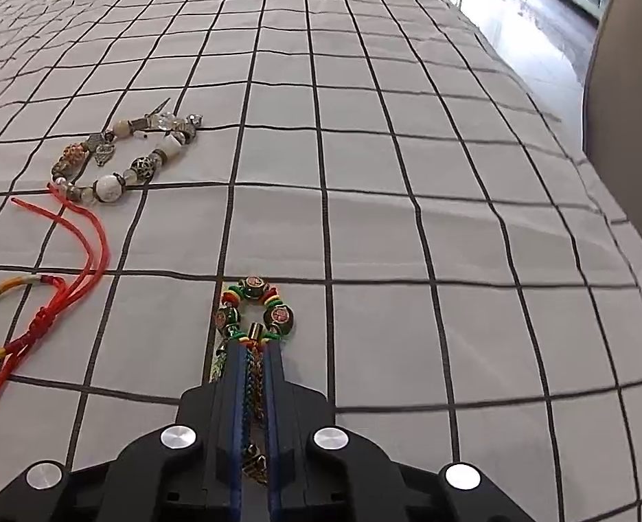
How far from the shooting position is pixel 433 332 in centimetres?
14.4

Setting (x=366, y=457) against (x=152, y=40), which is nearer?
(x=366, y=457)

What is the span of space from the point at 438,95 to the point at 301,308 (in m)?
0.179

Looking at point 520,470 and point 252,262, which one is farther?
point 252,262

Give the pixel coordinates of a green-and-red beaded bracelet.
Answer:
(259, 308)

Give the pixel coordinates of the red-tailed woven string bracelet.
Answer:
(1,325)

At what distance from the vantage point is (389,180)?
0.623 ft

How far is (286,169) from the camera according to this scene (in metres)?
0.189

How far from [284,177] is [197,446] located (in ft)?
0.443

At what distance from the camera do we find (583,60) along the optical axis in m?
2.619

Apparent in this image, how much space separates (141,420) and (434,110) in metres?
0.220

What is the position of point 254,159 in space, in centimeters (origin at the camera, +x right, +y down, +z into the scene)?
(-3.0, -4.7, 19.1)

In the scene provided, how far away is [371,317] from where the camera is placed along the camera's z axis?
14.5cm

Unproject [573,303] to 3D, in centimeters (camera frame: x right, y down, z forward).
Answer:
(10.9, 1.8, 15.6)

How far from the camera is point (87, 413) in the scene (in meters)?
0.113

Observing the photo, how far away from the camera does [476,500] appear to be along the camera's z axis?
0.201ft

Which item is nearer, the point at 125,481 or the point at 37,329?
the point at 125,481

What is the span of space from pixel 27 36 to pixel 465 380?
1.540 feet

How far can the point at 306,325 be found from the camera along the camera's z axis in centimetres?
14.1
